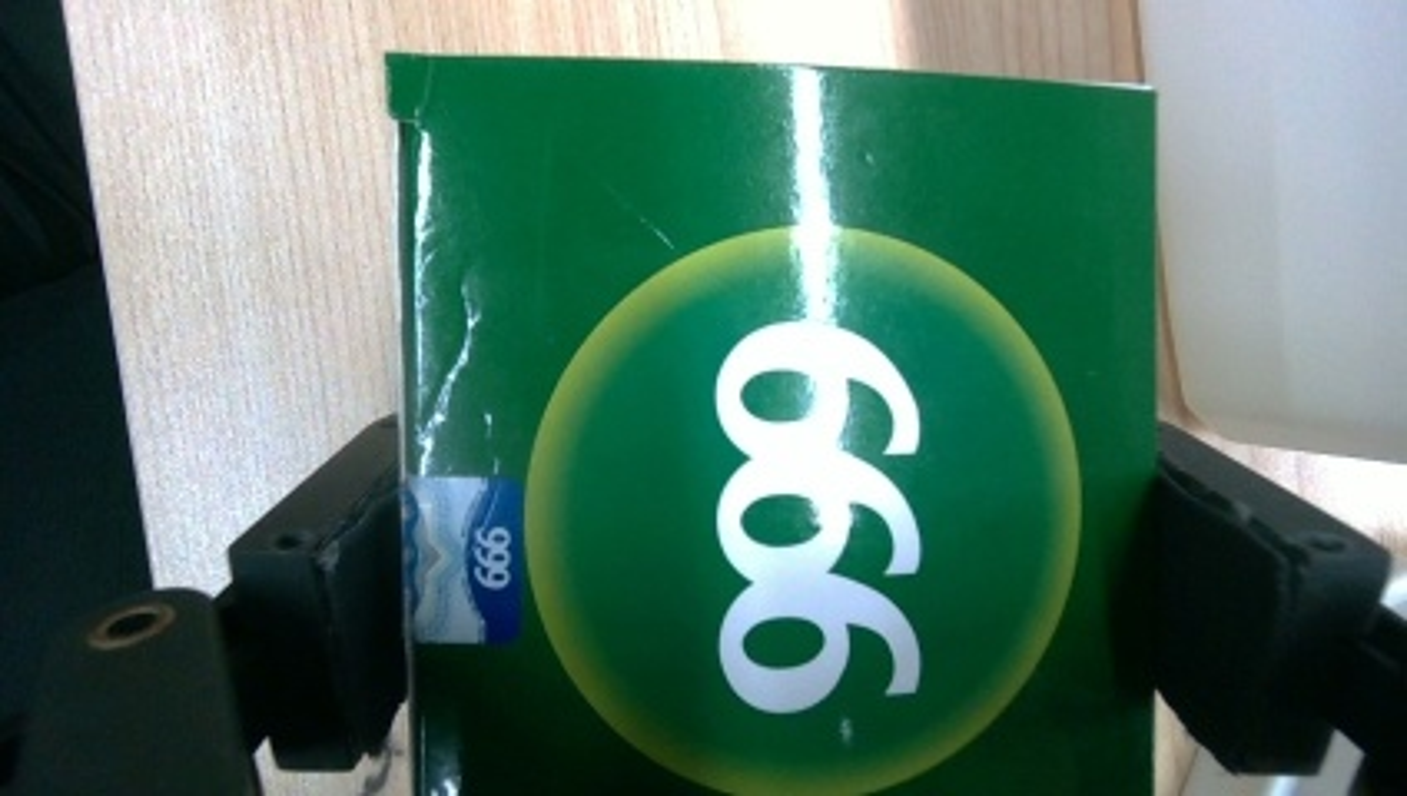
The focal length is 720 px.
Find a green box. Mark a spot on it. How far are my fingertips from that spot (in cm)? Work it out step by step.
Where the fingertips would meet: pixel (759, 439), depth ≈ 11.2 cm
Green box: pixel (778, 276), depth ≈ 6.0 cm
Ahead = object depth − fingertip depth = 6.0 − 11.2 = -5.2 cm
Right of the fingertips ≈ -0.3 cm
Down from the fingertips ≈ -1.7 cm
Straight-line distance = √(ahead² + right² + down²) = √((-5.2)² + (-0.3)² + (-1.7)²) = 5.5 cm
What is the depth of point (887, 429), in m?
0.06
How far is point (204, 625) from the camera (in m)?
0.06
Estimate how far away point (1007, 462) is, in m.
0.06
